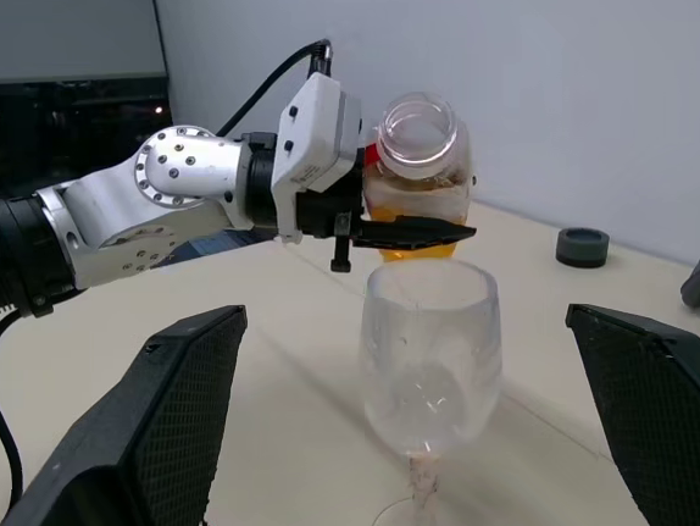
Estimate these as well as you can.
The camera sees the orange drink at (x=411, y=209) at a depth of 28 centimeters.
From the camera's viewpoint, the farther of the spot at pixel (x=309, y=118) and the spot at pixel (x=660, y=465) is the spot at pixel (x=309, y=118).
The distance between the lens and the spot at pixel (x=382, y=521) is 29 centimeters.
